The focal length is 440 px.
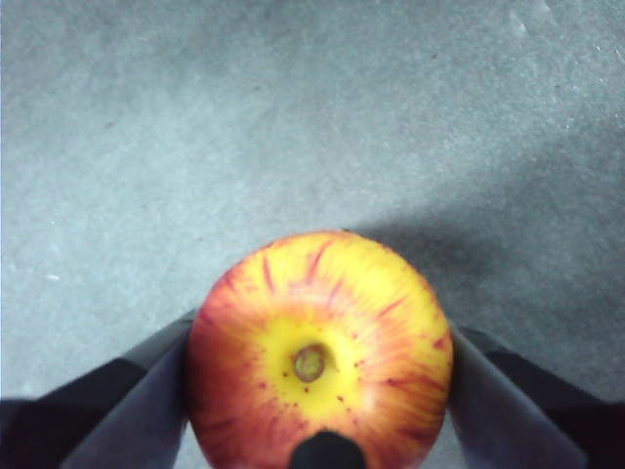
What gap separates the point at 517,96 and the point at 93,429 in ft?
0.513

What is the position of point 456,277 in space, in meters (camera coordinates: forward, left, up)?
(0.156, -0.048, -0.016)

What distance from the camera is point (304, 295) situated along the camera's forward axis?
96 mm

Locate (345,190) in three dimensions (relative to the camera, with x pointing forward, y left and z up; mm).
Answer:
(162, -9, 16)

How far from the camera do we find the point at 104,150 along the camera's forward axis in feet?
0.564

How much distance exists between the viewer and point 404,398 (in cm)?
9.1

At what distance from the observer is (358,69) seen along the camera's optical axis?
16.2cm

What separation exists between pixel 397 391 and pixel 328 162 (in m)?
0.093

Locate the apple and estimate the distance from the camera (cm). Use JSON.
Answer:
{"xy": [321, 331], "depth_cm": 9.5}

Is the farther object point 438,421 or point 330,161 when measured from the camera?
point 330,161

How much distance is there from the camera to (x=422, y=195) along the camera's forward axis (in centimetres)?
15.8

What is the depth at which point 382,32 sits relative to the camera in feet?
0.529

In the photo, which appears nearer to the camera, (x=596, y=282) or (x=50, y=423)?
(x=50, y=423)

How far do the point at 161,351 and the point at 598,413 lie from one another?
83mm

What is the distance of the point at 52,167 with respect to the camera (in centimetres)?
17.4

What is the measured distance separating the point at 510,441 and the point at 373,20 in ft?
0.465

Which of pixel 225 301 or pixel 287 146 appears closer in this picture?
pixel 225 301

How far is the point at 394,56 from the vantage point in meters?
0.160
